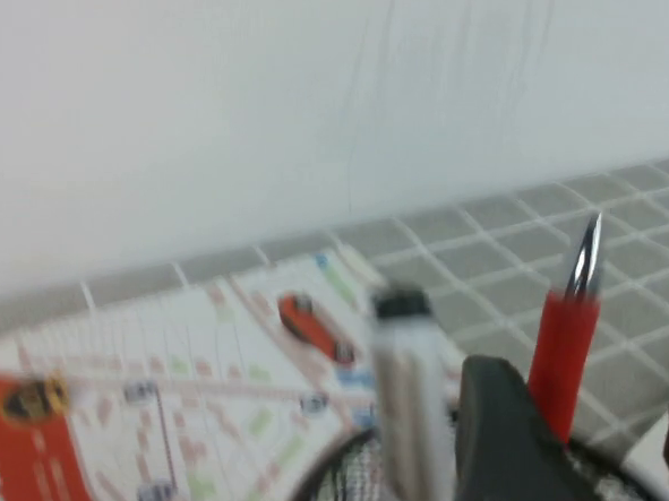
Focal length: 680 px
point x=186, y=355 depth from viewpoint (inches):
13.8
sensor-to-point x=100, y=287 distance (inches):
15.3
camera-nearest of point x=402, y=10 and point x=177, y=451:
point x=177, y=451
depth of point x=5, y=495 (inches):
10.7
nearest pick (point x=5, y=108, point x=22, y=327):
point x=5, y=108
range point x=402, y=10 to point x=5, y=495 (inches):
11.9
